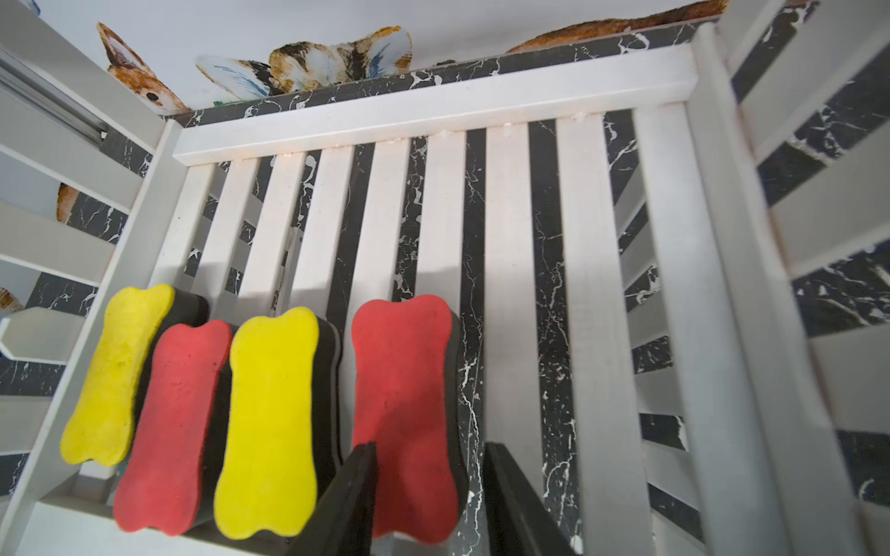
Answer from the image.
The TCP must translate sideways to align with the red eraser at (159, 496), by 9.7 centimetres left.
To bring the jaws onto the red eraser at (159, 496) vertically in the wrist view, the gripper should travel 2.4 centimetres down.
